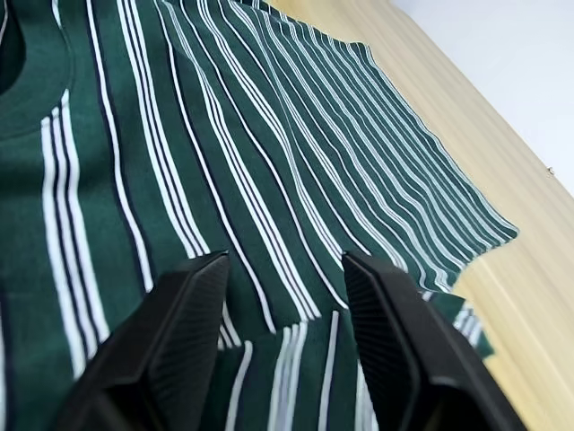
Quick sanity check: the surface at (62, 95) more than 20 cm out from the camera? Answer: No.
What's the distance to the surface at (39, 280) from the camera position? Use centimetres. Answer: About 8.9 cm.
State how much farther from the camera the surface at (256, 85) is than the surface at (86, 180). Use centimetres. Answer: Around 9.7 cm deeper.
Please report the distance between the lens and the surface at (157, 137). Use centimetres. Answer: Somewhere near 13.6 cm.
